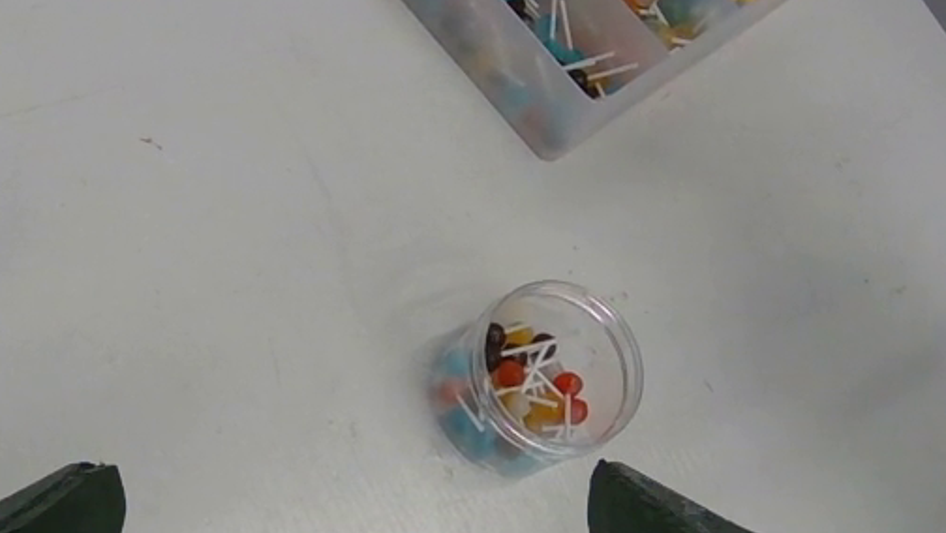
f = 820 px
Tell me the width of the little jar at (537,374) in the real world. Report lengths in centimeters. 10.0 cm
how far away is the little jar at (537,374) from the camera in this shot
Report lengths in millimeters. 391 mm
